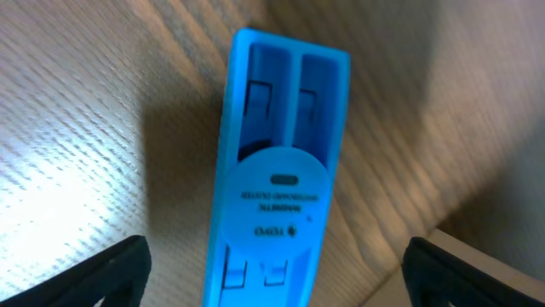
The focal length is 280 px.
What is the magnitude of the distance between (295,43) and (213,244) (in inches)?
3.78

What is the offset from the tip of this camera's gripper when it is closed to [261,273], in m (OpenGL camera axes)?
(-0.006, -0.030, -0.053)

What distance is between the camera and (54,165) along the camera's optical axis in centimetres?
11.5

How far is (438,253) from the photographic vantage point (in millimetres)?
79

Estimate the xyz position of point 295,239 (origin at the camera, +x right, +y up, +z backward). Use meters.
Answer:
(0.010, -0.040, -0.129)

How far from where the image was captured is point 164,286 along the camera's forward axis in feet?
0.466

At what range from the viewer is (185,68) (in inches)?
4.85

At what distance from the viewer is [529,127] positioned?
8.01 inches

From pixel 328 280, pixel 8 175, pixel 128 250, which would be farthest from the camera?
pixel 328 280

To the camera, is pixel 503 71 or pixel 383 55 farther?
pixel 503 71

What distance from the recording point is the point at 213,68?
4.99 inches

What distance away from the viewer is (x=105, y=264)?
0.240 ft

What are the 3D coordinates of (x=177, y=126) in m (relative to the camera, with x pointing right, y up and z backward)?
(-0.045, 0.013, -0.127)

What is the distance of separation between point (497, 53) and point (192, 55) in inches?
7.56

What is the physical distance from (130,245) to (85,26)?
0.088 m

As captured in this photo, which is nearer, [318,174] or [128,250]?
[128,250]

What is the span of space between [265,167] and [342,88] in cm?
5.0

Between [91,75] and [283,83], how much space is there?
0.261 ft

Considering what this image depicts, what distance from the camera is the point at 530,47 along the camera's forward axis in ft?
0.612

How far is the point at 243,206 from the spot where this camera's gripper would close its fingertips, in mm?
28

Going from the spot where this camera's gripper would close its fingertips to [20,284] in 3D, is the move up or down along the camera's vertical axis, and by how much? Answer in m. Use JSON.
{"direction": "down", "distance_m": 0.024}

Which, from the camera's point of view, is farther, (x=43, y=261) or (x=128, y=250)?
(x=43, y=261)

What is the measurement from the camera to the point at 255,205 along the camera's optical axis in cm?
11.9

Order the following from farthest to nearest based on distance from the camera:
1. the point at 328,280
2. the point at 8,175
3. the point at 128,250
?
the point at 328,280
the point at 8,175
the point at 128,250

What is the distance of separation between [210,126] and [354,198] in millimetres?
95

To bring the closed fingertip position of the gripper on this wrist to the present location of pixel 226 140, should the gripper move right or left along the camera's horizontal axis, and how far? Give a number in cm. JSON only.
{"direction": "left", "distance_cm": 1.9}

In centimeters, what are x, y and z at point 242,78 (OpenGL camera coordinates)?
(-1.3, 3.0, -11.0)
